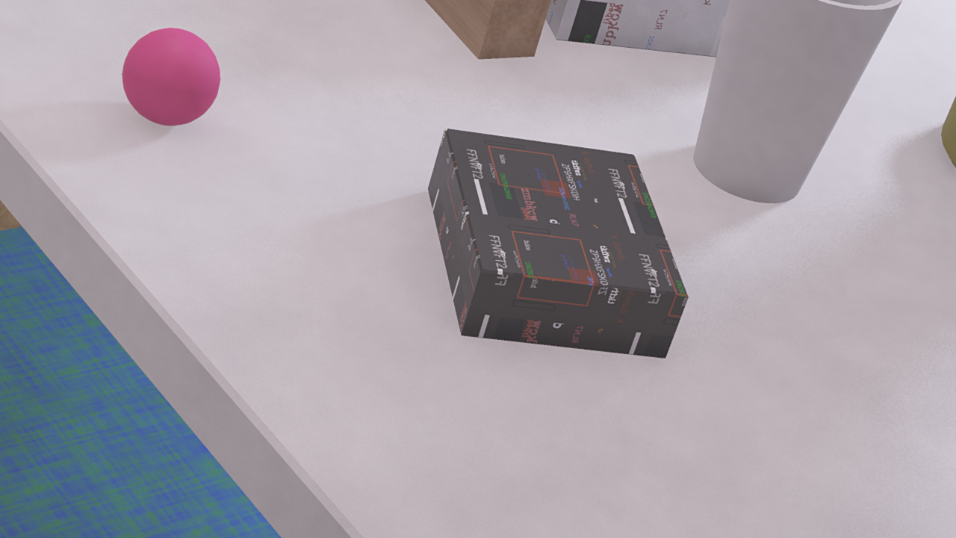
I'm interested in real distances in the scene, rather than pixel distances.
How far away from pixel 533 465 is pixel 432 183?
153 mm

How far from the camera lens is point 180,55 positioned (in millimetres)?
762

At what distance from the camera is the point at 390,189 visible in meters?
0.787

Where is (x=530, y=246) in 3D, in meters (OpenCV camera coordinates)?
(0.018, -0.008, 0.724)

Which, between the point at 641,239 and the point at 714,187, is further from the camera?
the point at 714,187

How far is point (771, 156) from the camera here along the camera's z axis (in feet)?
2.736

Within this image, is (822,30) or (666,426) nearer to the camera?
(666,426)

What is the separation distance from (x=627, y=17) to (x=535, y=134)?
0.339ft

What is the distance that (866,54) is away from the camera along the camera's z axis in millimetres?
813

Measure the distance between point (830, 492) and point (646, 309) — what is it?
0.292 feet

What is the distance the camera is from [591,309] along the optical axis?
0.721 m

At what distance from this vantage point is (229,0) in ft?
2.879

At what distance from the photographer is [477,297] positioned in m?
0.711

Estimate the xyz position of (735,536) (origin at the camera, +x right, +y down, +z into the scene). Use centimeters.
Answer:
(8.3, 8.6, 66.8)

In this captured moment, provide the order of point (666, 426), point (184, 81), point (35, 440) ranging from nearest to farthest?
point (666, 426), point (184, 81), point (35, 440)

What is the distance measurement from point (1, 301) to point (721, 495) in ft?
3.719

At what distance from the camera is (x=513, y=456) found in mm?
673
